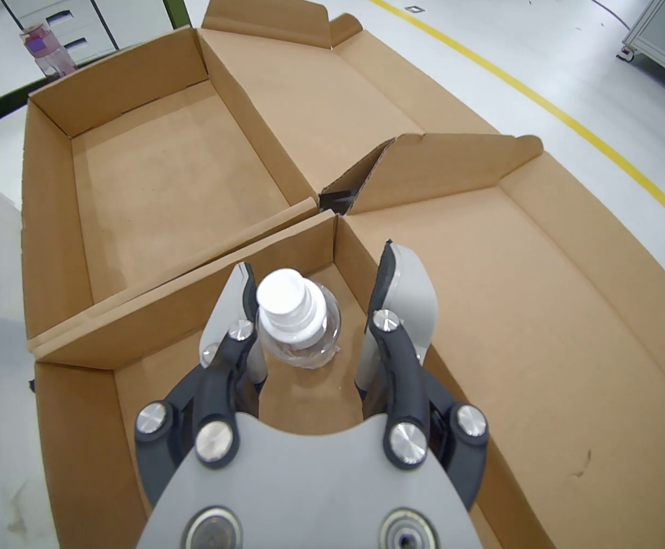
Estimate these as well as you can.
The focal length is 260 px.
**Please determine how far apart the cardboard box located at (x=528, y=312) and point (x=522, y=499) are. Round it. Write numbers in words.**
Four inches

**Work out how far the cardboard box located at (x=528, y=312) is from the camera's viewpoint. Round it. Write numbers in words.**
Seven inches

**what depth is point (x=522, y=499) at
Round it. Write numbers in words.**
Five inches

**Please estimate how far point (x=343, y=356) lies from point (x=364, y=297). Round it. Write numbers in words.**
Two inches

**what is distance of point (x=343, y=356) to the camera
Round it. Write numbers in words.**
Eight inches

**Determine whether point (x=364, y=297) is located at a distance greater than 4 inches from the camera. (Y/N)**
Y

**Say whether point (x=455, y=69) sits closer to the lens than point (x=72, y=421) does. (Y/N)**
N

